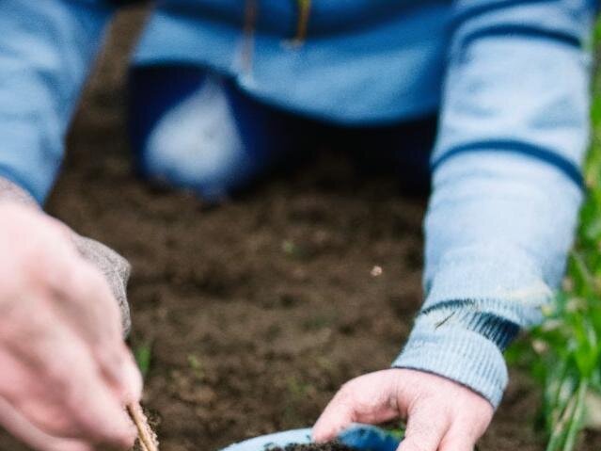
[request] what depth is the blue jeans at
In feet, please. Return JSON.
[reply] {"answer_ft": 6.7}
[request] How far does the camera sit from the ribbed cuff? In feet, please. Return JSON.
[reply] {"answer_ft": 4.2}
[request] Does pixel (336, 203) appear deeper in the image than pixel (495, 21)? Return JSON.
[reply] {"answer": true}
